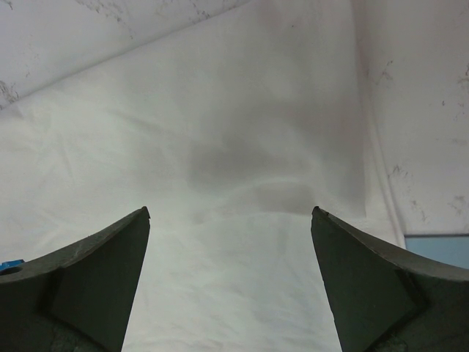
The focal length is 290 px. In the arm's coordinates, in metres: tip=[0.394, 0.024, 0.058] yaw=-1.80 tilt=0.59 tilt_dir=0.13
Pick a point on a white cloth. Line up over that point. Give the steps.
White cloth: pixel (227, 126)
Where the gripper would land: (245, 187)
Gap right in the image ≈ -0.011 m
Gap up in the image ≈ 0.041 m
Image right, in the arm's axes = (cos(yaw), sin(yaw)) = (cos(-1.80), sin(-1.80)) = (-0.227, -0.974)
Image up, in the arm's axes = (-sin(yaw), cos(yaw)) = (0.974, -0.227)
Move = gap right × image right + gap up × image up = -0.011 × (-0.227, -0.974) + 0.041 × (0.974, -0.227) = (0.042, 0.001) m
Goal = tip + move = (0.394, 0.024) + (0.042, 0.001) = (0.436, 0.025) m
Length of the move = √(0.042² + 0.001²) = 0.042 m
Lined up before the move (within 0.02 m)? 0.042 ≥ 0.02, so no
